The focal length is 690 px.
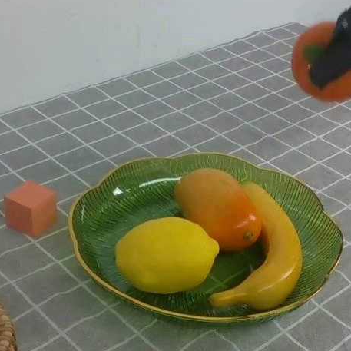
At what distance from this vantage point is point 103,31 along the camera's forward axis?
91.1 cm

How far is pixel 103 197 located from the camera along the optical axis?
68.0 cm

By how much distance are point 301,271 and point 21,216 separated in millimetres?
265

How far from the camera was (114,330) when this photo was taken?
56.4cm

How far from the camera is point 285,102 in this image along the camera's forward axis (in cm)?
93.0

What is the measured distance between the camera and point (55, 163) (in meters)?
0.776

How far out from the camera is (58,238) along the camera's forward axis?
2.175ft

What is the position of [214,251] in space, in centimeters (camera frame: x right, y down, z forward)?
(3.4, 6.6, 59.7)

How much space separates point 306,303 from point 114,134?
1.117 ft

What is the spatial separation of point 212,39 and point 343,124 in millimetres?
274

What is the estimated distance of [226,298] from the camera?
22.10 inches

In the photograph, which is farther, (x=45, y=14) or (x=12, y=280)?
(x=45, y=14)

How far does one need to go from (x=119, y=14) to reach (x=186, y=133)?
196 mm

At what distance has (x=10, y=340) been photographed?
40.4 centimetres

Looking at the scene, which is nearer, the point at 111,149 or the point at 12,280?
the point at 12,280

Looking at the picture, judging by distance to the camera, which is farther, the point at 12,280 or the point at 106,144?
the point at 106,144

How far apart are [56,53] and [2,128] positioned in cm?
12.1

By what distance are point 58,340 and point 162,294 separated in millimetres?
96

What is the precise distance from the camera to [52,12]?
0.846m

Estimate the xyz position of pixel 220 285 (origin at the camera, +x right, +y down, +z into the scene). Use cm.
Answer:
(3.9, 9.6, 60.2)

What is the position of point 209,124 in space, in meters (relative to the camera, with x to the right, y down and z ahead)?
(0.043, -0.064, 0.868)
